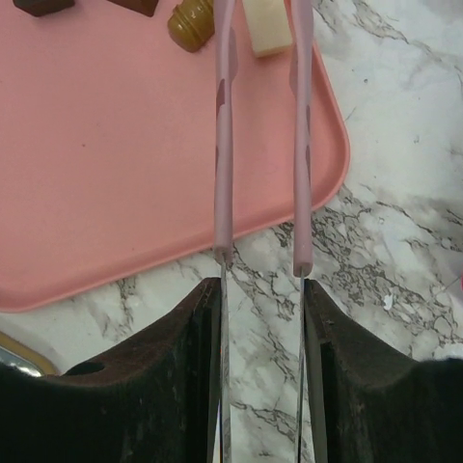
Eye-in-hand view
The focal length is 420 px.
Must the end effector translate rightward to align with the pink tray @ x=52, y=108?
no
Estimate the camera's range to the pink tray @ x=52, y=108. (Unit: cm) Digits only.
22.5
